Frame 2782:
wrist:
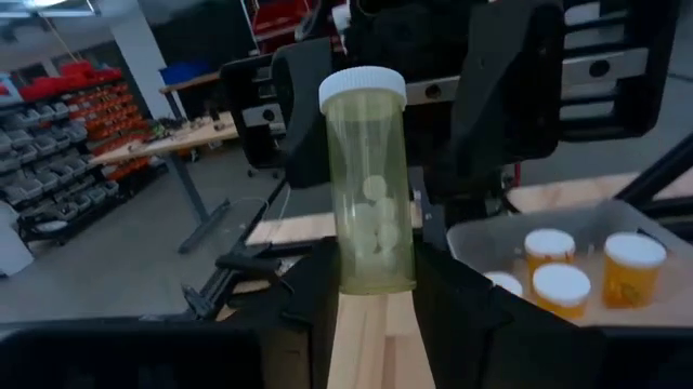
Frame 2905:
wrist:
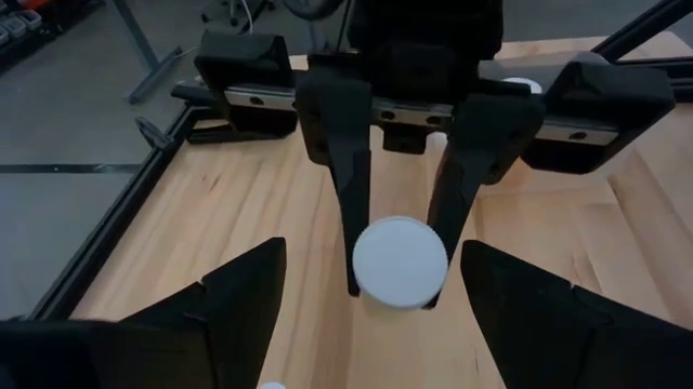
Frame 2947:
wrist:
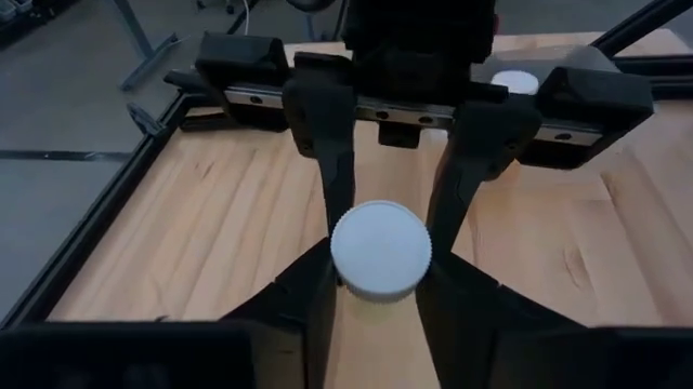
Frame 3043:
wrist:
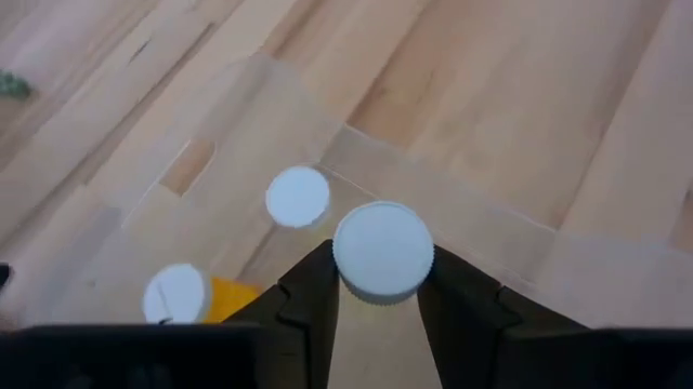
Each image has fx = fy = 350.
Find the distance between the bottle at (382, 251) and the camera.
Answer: 0.09 metres.
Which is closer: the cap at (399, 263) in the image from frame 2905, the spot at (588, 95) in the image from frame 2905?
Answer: The cap at (399, 263) in the image from frame 2905.
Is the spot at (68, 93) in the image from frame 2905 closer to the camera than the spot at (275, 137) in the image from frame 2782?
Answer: No.
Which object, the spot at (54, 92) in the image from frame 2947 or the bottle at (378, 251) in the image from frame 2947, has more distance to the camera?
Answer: The spot at (54, 92) in the image from frame 2947.
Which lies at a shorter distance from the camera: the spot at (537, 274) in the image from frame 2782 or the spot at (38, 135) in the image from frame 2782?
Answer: The spot at (537, 274) in the image from frame 2782.
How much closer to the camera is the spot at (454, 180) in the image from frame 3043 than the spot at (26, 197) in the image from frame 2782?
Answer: 2.81 metres.
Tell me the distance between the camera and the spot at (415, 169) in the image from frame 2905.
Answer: 0.41 metres.
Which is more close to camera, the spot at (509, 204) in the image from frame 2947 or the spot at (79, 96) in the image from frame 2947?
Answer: The spot at (509, 204) in the image from frame 2947.
